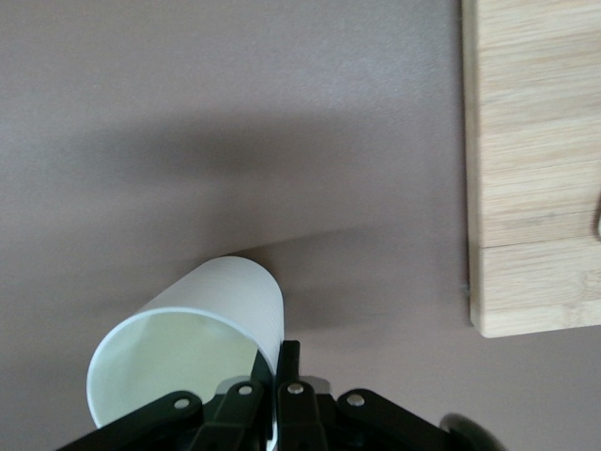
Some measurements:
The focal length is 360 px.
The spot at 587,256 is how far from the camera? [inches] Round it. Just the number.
7
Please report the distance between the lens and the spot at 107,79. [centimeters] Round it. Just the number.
17
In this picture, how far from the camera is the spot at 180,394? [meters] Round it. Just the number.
0.11
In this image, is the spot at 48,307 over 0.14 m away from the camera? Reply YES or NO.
YES
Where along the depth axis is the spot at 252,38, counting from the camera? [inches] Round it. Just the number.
7
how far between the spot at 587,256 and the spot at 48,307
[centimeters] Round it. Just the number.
30
